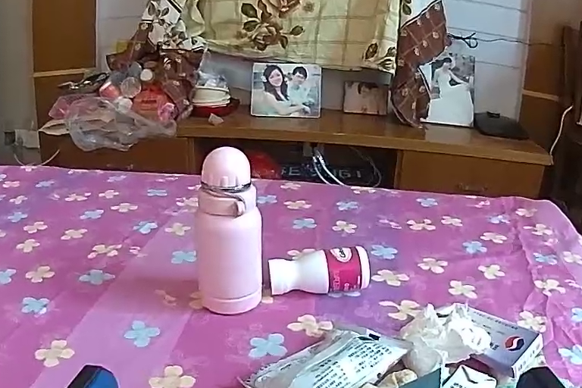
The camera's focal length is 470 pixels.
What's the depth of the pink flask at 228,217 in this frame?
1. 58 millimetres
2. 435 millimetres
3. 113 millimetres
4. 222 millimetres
2
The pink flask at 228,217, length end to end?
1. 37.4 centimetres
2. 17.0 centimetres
2
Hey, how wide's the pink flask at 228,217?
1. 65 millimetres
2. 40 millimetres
1
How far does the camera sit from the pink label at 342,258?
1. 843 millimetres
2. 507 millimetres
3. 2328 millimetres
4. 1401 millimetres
2
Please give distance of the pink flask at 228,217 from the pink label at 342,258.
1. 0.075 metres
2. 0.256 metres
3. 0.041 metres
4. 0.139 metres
4
